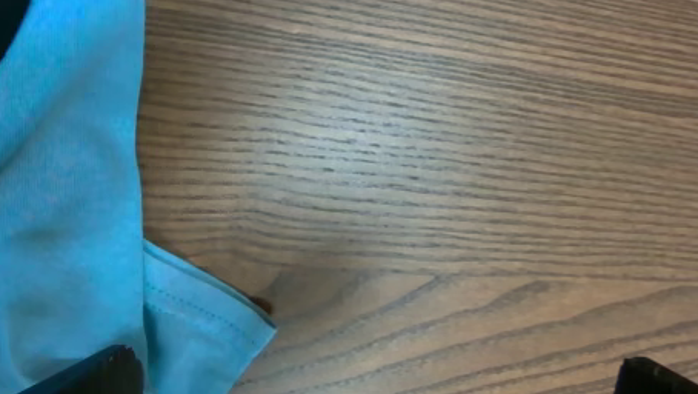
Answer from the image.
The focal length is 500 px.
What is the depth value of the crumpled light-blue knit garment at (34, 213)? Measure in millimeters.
165 millimeters.
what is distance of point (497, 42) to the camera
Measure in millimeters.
205 millimeters.
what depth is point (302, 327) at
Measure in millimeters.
200 millimeters.
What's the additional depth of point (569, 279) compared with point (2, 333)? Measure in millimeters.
56 millimeters.
